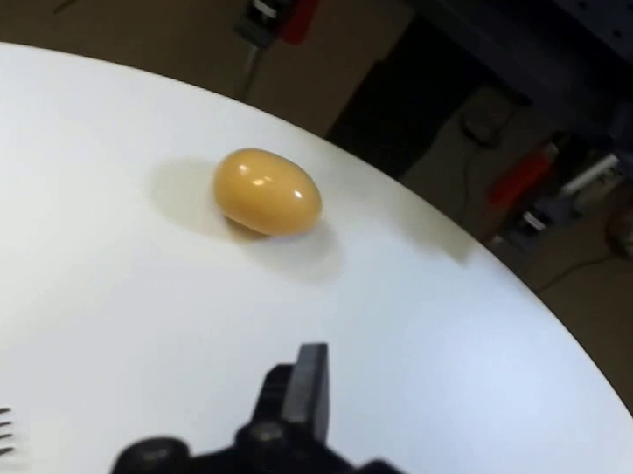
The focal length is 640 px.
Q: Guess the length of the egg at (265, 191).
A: Estimated 61 mm.
